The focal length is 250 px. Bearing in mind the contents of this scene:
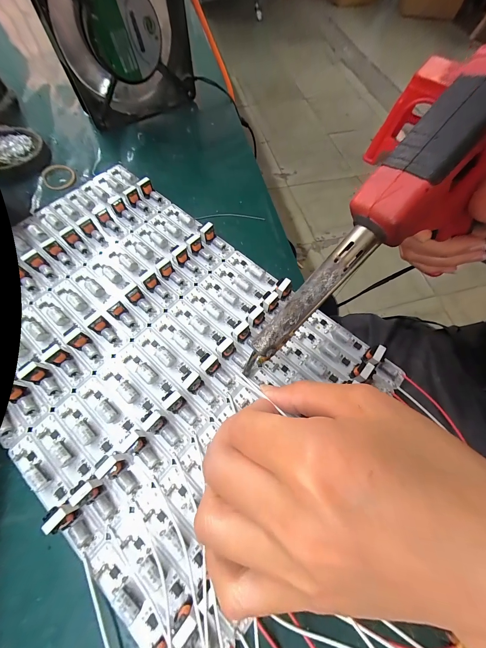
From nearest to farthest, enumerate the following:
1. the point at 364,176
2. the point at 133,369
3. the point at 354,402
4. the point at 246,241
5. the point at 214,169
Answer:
the point at 354,402 < the point at 133,369 < the point at 246,241 < the point at 214,169 < the point at 364,176

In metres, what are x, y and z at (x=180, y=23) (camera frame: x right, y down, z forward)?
(-0.061, -0.293, 0.247)

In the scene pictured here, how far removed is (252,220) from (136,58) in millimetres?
204

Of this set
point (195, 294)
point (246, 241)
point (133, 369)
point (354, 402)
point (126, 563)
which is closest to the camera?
point (354, 402)

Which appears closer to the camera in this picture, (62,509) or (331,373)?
(62,509)

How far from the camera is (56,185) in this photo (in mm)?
239

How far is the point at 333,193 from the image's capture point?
1.303 m

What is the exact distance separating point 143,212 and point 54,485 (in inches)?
7.95

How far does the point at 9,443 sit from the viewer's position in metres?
0.148

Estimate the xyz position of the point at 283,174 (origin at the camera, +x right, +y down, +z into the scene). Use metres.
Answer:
(0.225, -0.834, 1.417)

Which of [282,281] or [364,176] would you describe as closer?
[282,281]

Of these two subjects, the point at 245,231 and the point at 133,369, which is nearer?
the point at 133,369

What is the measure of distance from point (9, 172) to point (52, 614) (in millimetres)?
329

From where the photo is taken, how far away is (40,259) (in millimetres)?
191

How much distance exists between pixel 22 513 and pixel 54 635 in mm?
55

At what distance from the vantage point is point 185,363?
0.168 m

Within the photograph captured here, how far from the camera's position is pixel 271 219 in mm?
220

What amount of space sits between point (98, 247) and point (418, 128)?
21.6 cm

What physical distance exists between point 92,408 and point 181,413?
0.055 m

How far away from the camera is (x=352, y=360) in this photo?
0.557 ft

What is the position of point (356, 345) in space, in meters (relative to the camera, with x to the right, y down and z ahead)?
(0.079, 0.015, 0.175)

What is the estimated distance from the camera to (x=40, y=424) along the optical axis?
0.151 m

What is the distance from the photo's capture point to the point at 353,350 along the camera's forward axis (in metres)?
0.174
